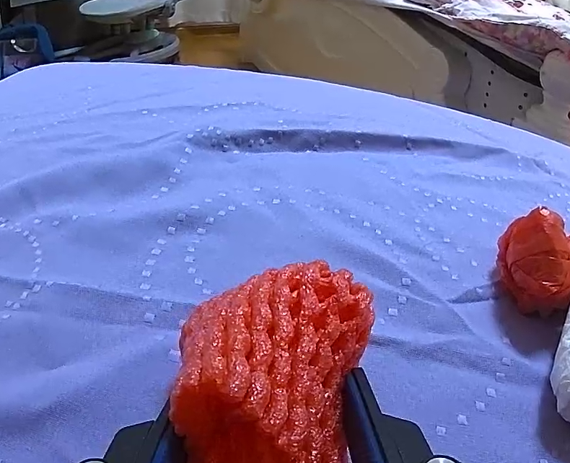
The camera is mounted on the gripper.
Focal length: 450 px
So which is further, the spot at pixel (x=383, y=151) or the spot at pixel (x=3, y=1)?
a. the spot at pixel (x=3, y=1)
b. the spot at pixel (x=383, y=151)
-> a
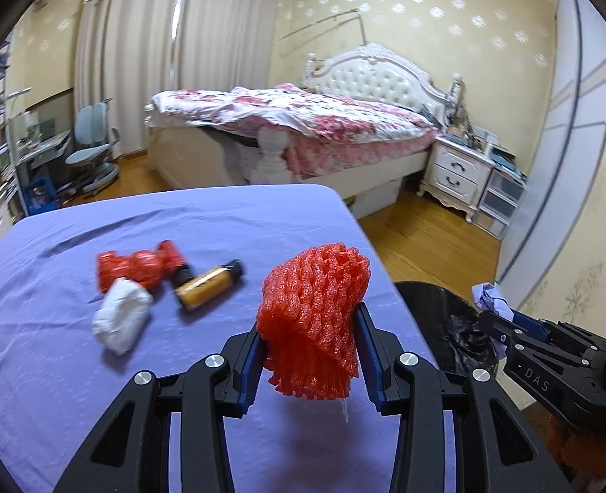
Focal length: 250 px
So which is further, the spot at pixel (x=495, y=97) or the spot at pixel (x=297, y=198)?
a. the spot at pixel (x=495, y=97)
b. the spot at pixel (x=297, y=198)
-> a
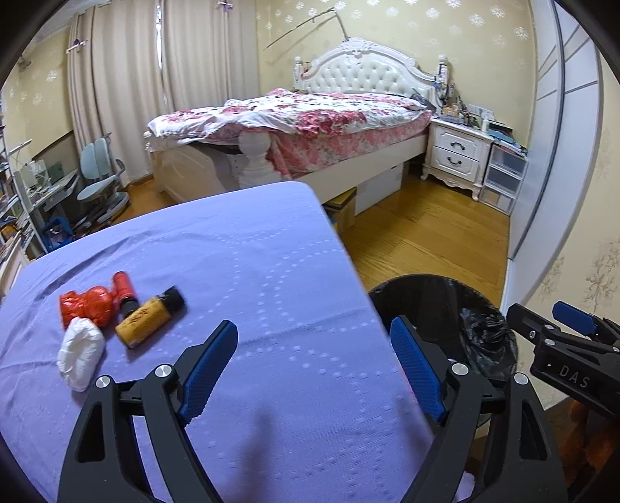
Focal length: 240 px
So which is further, the spot at pixel (x=406, y=103) or the spot at pixel (x=267, y=76)?
a. the spot at pixel (x=406, y=103)
b. the spot at pixel (x=267, y=76)
-> b
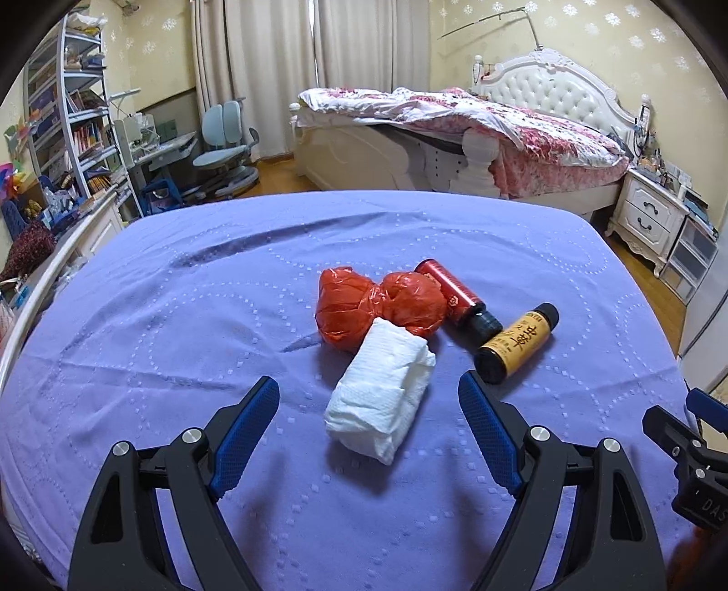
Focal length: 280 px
So which is further, the spot at pixel (x=357, y=512) or the spot at pixel (x=146, y=188)?
a. the spot at pixel (x=146, y=188)
b. the spot at pixel (x=357, y=512)
-> a
